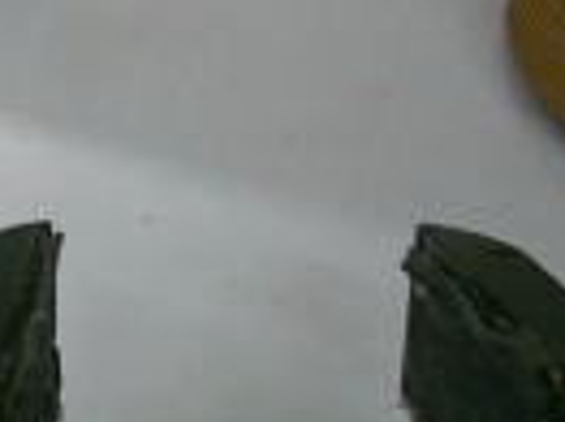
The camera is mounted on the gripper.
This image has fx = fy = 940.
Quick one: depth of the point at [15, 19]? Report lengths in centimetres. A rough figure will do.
18cm.
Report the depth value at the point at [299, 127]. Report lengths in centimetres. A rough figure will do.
16cm.
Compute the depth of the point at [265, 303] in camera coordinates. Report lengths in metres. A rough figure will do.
0.14m.
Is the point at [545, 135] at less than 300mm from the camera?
Yes.
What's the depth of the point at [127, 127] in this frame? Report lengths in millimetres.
161mm.
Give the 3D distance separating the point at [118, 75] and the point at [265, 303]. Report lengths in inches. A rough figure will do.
2in.
